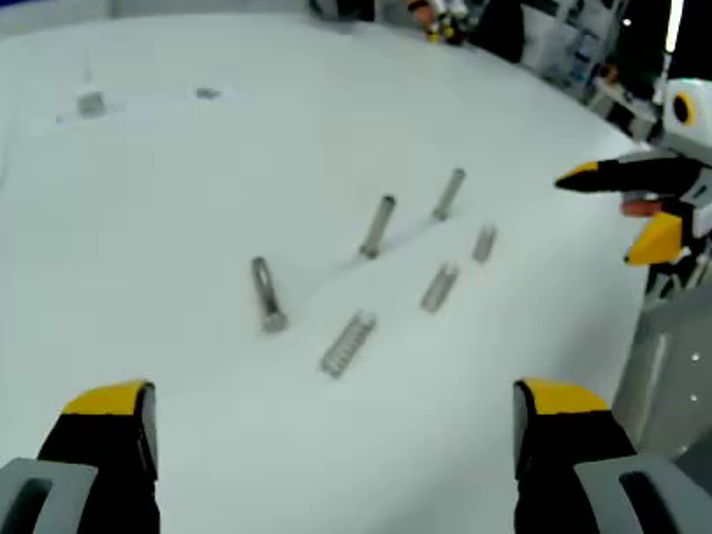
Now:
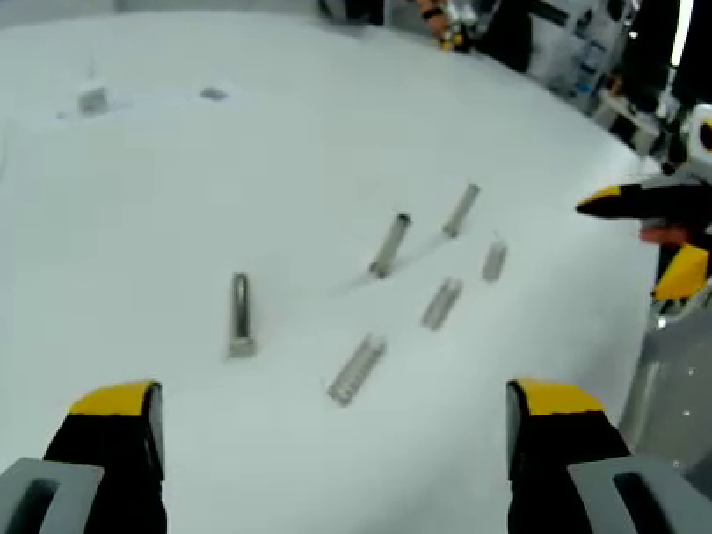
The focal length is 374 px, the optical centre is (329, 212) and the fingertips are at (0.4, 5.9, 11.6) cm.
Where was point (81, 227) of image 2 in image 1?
[84, 222]
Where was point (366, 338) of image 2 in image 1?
[356, 314]
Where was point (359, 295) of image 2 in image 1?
[351, 277]
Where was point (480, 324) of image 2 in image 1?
[475, 304]
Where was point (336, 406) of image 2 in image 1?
[328, 379]
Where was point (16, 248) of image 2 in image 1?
[22, 244]
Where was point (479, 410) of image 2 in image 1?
[479, 391]
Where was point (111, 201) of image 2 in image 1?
[111, 196]
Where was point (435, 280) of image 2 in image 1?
[429, 264]
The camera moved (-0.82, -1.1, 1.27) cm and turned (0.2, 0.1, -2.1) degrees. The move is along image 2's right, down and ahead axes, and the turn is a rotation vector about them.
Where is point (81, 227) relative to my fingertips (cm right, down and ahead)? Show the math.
Same point in image 1: (84, 222)
Lens distortion: too large to triangulate
Depth by eye ≈ 25.0 cm
Right of the camera ≈ -19.6 cm
Down from the camera ≈ 1.2 cm
From the fingertips = (right, down, depth) - fingertips = (-19.6, 1.2, 25.0) - (0.4, 5.9, 11.6) = (-20.0, -4.7, 13.4) cm
Between the fingers? no
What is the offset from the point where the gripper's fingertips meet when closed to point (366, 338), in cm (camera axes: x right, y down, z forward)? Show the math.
Same point in image 1: (356, 314)
Lens distortion: too large to triangulate
Depth by eye ≈ 24.9 cm
Right of the camera ≈ 2.6 cm
Down from the camera ≈ 8.8 cm
From the fingertips = (right, down, depth) - fingertips = (2.6, 8.8, 24.9) - (0.4, 5.9, 11.6) = (2.2, 2.9, 13.3) cm
Between the fingers? no
